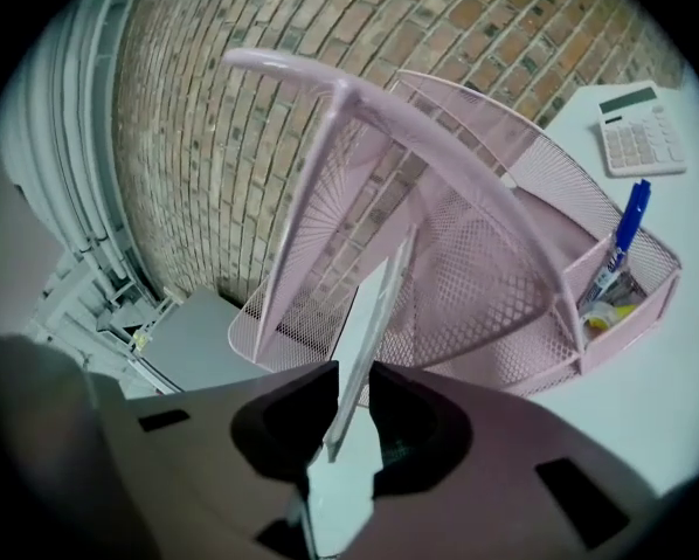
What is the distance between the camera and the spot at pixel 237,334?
Close to 7.0 in.
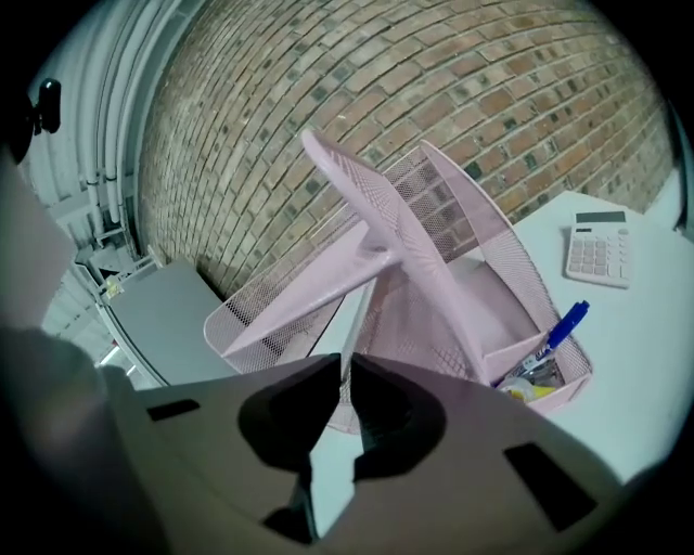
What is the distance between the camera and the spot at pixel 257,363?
Close to 6.9 in.
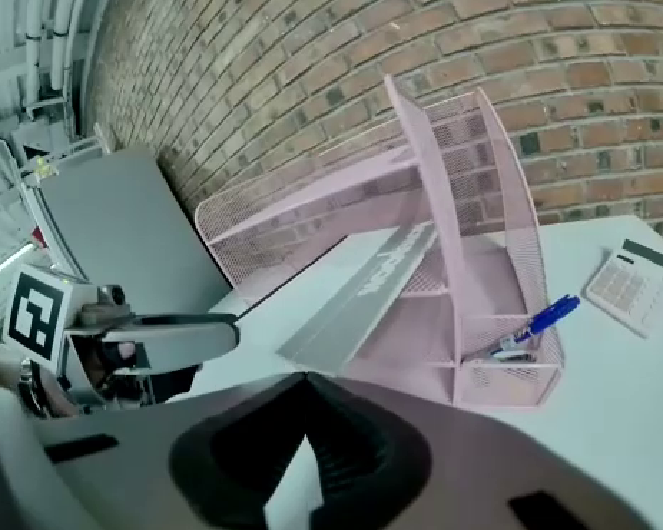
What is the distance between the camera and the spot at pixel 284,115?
Close to 19.4 in.
